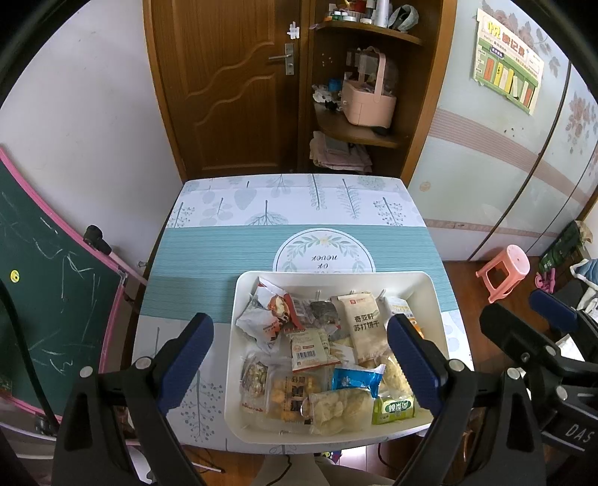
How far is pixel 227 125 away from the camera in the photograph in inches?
47.52

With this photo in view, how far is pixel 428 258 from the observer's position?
1.554 ft

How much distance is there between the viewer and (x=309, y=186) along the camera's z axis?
60.4 centimetres

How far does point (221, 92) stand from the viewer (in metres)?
1.026

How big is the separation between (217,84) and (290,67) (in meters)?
0.415

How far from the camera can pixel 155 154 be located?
3.613ft

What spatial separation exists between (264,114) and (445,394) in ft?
4.683

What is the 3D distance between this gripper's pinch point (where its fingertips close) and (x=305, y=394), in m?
0.215

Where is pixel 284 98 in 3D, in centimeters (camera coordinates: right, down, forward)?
(-7.7, -87.2, 108.6)

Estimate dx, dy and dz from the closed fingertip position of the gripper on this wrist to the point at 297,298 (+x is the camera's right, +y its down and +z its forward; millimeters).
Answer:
(-1, 41, 253)

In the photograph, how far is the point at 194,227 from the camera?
511mm

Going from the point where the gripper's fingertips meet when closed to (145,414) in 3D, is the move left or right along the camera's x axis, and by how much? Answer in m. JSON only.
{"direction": "left", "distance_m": 0.046}

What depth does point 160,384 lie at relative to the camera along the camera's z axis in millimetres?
60

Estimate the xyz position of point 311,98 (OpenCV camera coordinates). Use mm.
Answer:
(75, -856, 1067)

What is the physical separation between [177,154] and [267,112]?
0.682 m

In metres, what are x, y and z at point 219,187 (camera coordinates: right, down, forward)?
(-0.219, -0.186, 0.600)

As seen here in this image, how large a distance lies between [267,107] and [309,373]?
1326 millimetres

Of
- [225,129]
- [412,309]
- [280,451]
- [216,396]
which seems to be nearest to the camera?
[280,451]

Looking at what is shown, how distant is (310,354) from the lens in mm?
302

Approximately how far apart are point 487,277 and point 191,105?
214.6 centimetres

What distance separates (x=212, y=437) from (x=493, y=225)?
5.062ft

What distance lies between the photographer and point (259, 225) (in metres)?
0.518

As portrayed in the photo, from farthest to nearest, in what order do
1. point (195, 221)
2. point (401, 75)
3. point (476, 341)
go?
point (476, 341) → point (401, 75) → point (195, 221)

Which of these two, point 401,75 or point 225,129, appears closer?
point 401,75

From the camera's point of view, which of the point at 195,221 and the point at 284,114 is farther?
the point at 284,114

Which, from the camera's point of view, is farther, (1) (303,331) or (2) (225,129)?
(2) (225,129)

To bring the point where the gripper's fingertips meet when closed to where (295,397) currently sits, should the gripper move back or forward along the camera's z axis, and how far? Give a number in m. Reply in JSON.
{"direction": "forward", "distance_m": 0.141}
